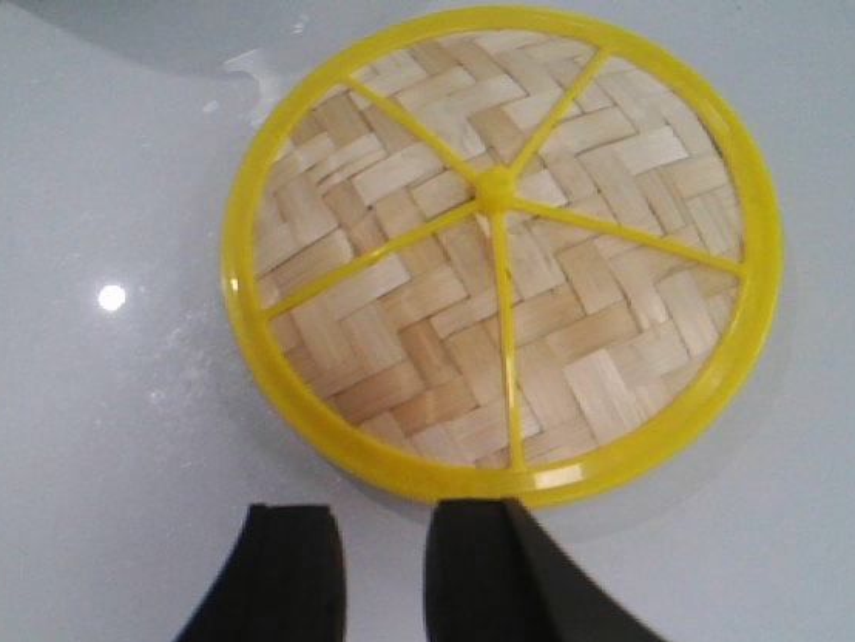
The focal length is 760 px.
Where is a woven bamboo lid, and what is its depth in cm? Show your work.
Pixel: (502, 253)
Endpoints: (224, 256), (778, 256)
Apparent size = 778 - 224 = 554 px
True size: about 21.4 cm
Distance = focal length * true size / apparent size = 760 * 21.4 / 554 = 29.4 cm
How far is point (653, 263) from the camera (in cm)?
28.2
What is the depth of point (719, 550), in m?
0.28
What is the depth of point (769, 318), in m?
0.28
